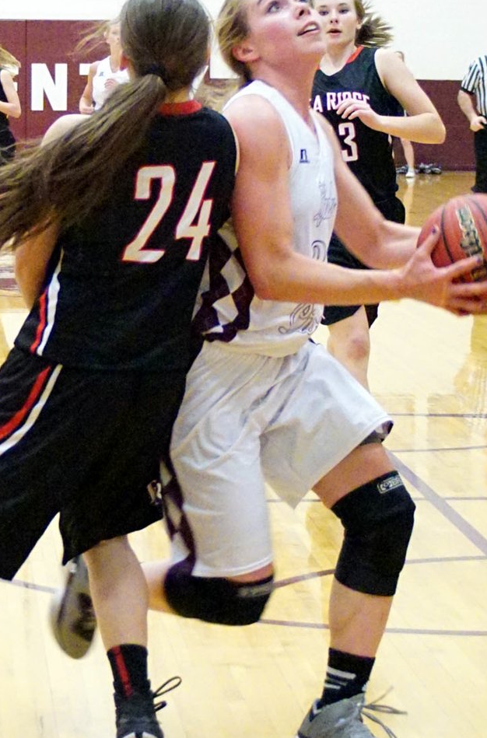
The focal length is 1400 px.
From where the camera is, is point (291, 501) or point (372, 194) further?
point (372, 194)

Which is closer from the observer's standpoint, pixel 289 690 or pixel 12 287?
pixel 289 690

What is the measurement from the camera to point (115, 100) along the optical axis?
2.48 m

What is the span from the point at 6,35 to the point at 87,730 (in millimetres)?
16607

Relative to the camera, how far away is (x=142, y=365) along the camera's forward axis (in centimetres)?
256

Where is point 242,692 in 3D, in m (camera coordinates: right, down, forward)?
(0.00, 0.75, 3.22)

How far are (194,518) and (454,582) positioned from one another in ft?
4.91

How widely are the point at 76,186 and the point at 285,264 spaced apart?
0.42 meters

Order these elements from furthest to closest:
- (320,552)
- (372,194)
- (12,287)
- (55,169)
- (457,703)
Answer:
(12,287)
(372,194)
(320,552)
(457,703)
(55,169)

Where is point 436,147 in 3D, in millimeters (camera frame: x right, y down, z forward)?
(2686, -3081, 19386)

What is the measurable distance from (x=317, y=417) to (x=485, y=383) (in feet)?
13.6

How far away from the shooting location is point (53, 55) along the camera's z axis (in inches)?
733

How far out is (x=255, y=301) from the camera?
2740 mm

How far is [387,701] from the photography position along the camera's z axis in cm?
318

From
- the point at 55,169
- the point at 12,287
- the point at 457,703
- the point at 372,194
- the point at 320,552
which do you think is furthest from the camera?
the point at 12,287

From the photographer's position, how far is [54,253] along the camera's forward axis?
257 centimetres

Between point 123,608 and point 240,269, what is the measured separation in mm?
725

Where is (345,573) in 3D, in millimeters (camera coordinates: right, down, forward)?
(209, 418, 2845)

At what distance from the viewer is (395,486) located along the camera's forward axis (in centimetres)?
281

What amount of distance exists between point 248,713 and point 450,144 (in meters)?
16.9

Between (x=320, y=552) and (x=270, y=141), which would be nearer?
(x=270, y=141)

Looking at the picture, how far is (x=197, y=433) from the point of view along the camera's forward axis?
2.71 metres

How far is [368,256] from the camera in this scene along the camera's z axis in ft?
9.92
